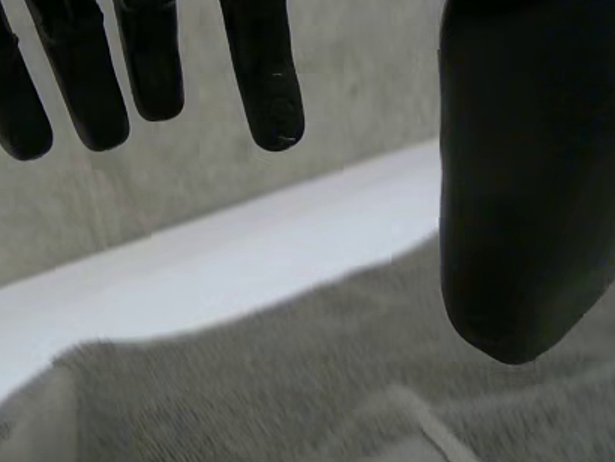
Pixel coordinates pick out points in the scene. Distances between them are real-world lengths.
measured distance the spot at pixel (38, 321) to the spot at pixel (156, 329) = 141 millimetres
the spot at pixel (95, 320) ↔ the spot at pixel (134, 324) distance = 50 millimetres
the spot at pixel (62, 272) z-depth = 631 millimetres
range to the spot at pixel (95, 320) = 458 millimetres
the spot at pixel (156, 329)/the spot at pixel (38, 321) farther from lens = The spot at pixel (38, 321)
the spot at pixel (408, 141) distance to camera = 944 millimetres
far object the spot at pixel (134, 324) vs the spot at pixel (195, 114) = The spot at pixel (195, 114)
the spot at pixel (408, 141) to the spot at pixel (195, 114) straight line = 364 millimetres
